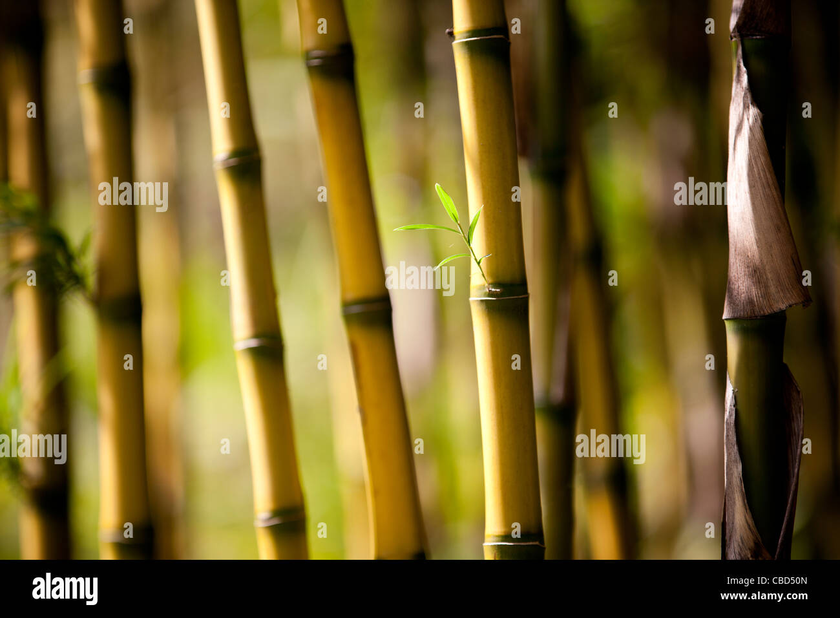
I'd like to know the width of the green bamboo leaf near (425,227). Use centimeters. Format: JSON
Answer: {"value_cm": 0.4}
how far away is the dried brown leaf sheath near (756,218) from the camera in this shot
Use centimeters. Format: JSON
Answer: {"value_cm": 49.7}
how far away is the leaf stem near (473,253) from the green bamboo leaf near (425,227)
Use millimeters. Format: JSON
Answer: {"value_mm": 48}
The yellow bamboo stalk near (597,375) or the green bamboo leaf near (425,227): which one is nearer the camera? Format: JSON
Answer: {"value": "green bamboo leaf"}
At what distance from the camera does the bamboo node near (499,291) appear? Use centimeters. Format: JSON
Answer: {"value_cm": 55.5}
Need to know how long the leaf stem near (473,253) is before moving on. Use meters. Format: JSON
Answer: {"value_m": 0.048}
